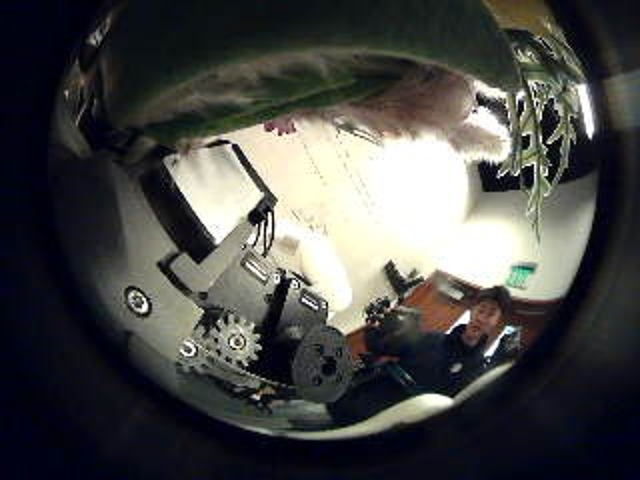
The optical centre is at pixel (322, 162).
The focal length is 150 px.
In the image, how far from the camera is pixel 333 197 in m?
1.107

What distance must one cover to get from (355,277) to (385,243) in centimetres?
36.4

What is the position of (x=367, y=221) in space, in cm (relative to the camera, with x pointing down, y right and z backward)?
(45.2, 34.4, -109.9)

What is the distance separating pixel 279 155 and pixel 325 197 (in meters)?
0.468

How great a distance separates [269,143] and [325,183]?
0.531 meters

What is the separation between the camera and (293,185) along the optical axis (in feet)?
3.588

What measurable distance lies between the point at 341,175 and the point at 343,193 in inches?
5.39

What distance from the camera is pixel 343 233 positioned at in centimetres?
106.4

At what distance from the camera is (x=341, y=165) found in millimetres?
1159

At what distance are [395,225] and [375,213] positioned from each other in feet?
0.712

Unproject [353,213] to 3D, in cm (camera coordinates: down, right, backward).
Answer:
(38.2, 23.0, -109.9)

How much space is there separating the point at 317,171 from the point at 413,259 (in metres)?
1.158

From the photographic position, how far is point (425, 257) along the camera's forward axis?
1.073 m

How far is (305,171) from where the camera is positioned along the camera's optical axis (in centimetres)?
112.3

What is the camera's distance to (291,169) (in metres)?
1.115

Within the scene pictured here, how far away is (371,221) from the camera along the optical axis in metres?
1.102

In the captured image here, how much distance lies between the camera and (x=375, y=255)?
3.458ft

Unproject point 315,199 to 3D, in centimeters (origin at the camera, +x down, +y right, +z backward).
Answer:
(26.7, -5.5, -109.1)
